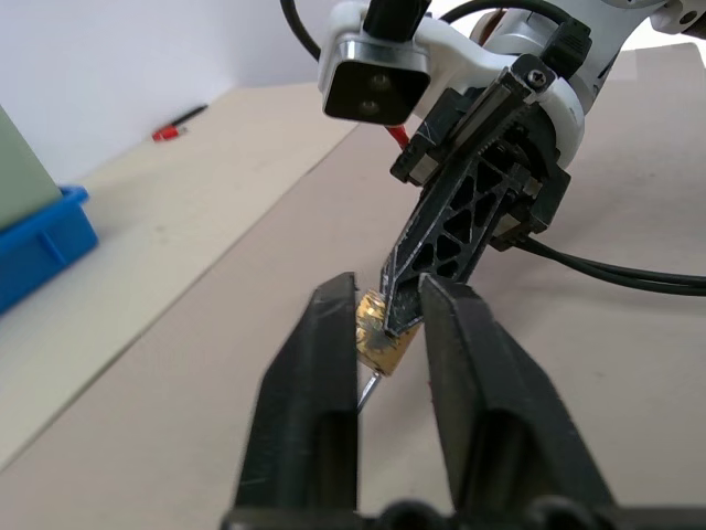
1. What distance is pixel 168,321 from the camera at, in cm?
31.6 centimetres from the camera.
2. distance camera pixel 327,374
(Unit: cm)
Close to 6.6 centimetres.
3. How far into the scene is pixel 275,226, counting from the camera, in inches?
It's 15.6 inches away.
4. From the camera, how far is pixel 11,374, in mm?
Somewhere near 306 millimetres.
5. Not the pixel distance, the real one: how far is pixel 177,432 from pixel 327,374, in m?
Roughly 0.204 metres in a straight line.
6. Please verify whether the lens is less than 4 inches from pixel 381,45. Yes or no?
No
